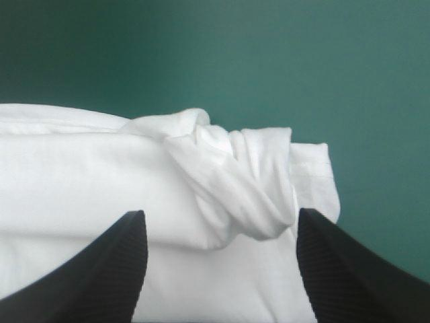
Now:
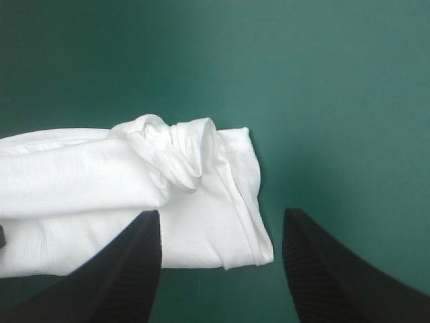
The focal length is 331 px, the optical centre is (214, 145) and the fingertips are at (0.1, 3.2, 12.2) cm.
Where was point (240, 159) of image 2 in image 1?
[315, 187]
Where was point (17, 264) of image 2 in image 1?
out of view
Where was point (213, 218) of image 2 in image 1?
[267, 263]
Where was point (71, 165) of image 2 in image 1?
[65, 164]
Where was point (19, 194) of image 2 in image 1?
out of view
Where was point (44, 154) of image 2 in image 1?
[22, 140]
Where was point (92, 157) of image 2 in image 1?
[99, 157]
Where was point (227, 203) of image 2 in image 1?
[288, 245]
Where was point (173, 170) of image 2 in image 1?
[245, 205]
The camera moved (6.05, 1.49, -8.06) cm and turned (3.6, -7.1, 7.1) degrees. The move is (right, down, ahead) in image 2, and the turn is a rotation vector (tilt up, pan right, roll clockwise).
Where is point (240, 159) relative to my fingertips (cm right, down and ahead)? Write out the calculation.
In image 1: (315, 187)
Lens distortion: small
With the camera's turn undone = (315, 187) rotated by (-3.6, 7.1, -7.1) degrees = (369, 195)
Disparity in x = 369 - 240 = 129 px
Pixels from centre = 369 - 214 = 155 px
Depth = (focal length * move right - pixels from centre * move ahead) / disparity = (331 * 6.05 - 155 * (-8.06)) / 129 = (2002.55 - (-1249.3)) / 129 = 3251.85 / 129 = 25.2 cm
Right of the camera = (x - centre x) * depth / focal length = (240 - 214) * 25.2 / 331 = 2.0 cm
Down from the camera = (y - centre y) * depth / focal length = (159 - 145) * 25.2 / 331 = 1.1 cm
Offset = (right, down, depth) - fingertips = (2.0, 1.1, 25.2) - (0.1, 3.2, 12.2) = (1.9, -2.1, 13.0) cm
Would the fingertips close on that exact spot? no
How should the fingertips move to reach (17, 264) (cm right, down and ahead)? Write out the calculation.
In image 1: out of view, so can't triangulate
Estimated depth ~ 28.7 cm
Right of the camera ~ -16.8 cm
Down from the camera ~ 10.2 cm
Offset = (right, down, depth) - fingertips = (-16.8, 10.2, 28.7) - (0.1, 3.2, 12.2) = (-16.9, 7.0, 16.5) cm
Would the fingertips close on that exact spot? no
